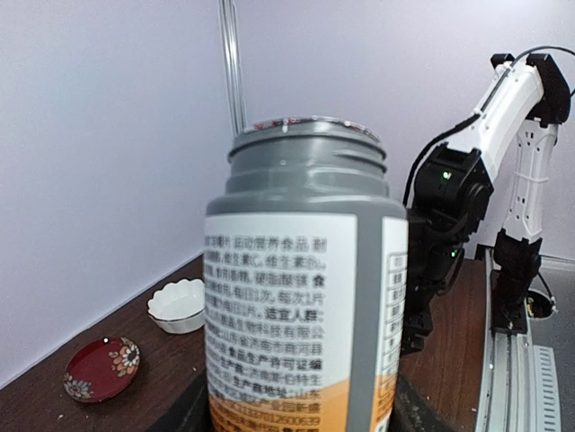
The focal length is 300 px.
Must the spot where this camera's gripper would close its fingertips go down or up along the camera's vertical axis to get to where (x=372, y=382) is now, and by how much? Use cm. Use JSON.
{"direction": "up", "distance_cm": 2.0}

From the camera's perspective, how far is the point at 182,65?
706 mm

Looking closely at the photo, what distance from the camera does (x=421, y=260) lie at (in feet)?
0.947

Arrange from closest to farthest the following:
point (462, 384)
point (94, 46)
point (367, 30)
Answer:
point (462, 384) → point (94, 46) → point (367, 30)

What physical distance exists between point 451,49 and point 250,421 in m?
0.747

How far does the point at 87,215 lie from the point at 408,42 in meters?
0.819

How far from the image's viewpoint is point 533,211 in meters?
0.376

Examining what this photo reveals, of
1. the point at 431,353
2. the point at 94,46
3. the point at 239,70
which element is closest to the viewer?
the point at 431,353

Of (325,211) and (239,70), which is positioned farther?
(239,70)

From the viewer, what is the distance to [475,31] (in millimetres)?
494

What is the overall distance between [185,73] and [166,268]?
53.0 centimetres

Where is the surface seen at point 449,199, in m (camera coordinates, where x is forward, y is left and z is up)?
(0.276, -0.154, 0.026)

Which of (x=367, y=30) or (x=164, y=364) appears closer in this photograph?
(x=164, y=364)

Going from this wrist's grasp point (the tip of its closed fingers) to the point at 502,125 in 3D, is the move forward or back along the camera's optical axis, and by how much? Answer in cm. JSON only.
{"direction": "forward", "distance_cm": 18.9}

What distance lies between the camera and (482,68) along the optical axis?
52.4 cm

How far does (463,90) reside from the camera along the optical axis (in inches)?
22.34

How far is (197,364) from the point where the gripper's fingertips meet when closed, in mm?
421

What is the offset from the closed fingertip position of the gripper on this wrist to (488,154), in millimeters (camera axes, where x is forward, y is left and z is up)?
(183, -207, 130)

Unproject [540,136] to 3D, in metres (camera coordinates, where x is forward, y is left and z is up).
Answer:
(0.331, -0.359, 0.130)

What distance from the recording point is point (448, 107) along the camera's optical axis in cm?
60.2

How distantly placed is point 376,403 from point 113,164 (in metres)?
0.706

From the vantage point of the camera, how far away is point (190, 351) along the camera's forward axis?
0.469 metres

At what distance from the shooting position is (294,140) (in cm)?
6.1

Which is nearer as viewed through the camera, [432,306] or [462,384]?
[462,384]

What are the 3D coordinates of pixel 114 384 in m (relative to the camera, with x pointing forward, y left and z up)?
(0.383, 0.293, -0.257)

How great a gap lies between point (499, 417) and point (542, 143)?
388 mm

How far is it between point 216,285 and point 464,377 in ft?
1.463
